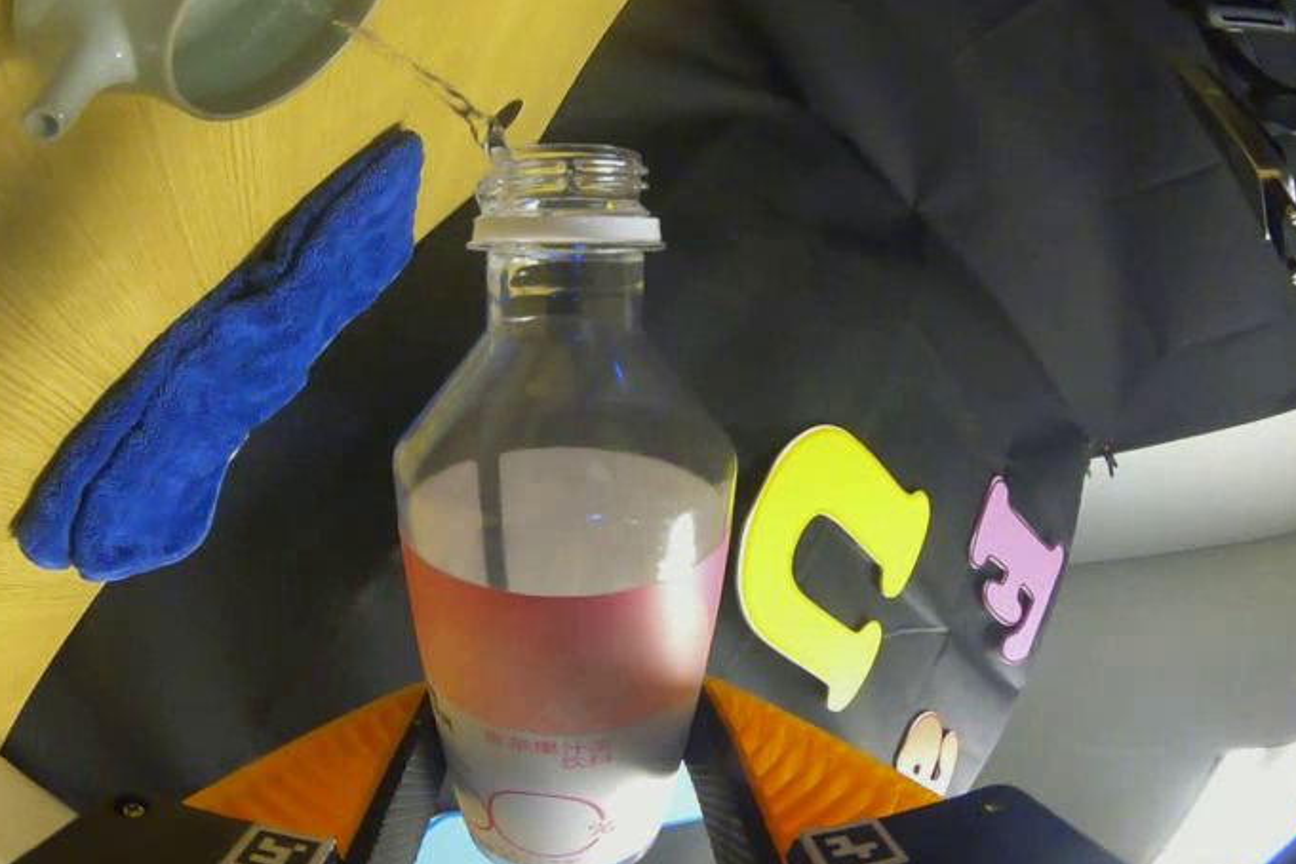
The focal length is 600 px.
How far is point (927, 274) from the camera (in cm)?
62.7
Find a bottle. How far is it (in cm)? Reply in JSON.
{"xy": [560, 457], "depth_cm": 9.0}
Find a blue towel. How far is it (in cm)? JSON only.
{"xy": [120, 509], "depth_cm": 28.7}
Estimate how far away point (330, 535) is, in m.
0.48
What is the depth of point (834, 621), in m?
0.63
